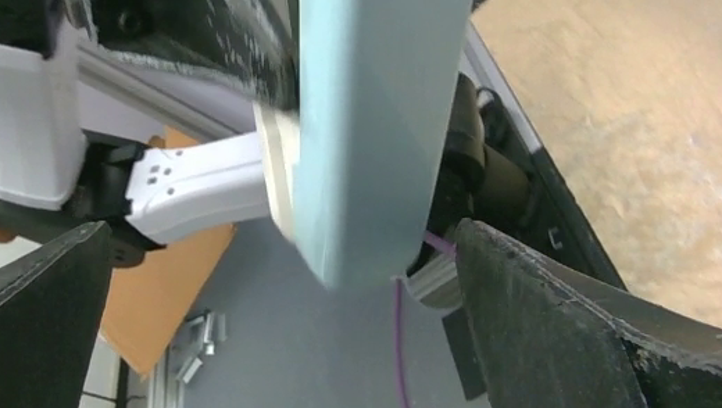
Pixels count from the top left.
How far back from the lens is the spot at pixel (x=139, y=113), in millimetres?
The camera is 706 millimetres from the spot at pixel (x=139, y=113).

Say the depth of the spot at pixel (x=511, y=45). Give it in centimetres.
About 54.4 centimetres.

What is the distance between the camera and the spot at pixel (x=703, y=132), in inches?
Depth: 15.5 inches.

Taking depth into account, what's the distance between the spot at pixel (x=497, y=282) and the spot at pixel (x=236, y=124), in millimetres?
Estimated: 627 millimetres.

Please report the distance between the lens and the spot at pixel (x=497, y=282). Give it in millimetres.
It's 124 millimetres away.

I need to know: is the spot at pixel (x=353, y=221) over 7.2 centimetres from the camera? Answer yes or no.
yes

